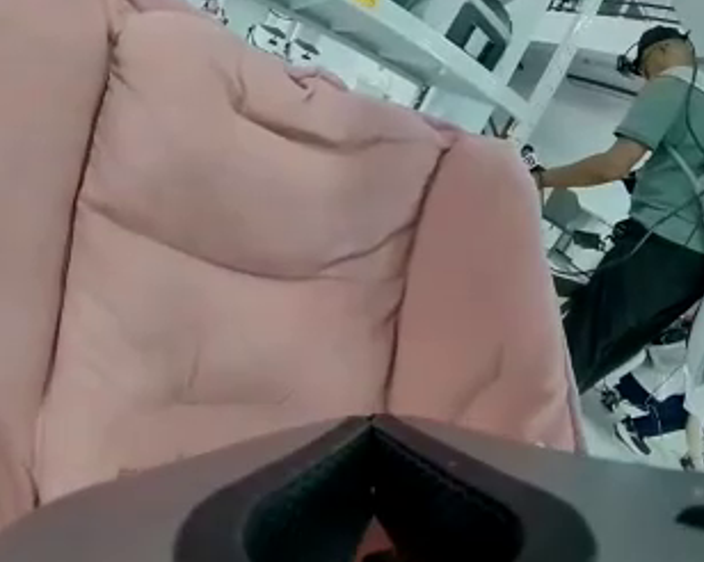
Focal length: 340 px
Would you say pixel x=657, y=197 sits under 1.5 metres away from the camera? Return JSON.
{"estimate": true}
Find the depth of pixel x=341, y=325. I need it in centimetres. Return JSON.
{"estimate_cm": 37.3}
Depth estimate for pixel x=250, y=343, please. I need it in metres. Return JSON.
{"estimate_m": 0.336}
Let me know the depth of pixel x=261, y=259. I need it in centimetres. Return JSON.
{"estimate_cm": 32.7}
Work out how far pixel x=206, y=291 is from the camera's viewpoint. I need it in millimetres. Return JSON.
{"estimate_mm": 313}
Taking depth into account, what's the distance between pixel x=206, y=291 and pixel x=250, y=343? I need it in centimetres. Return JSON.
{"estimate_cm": 6.7}
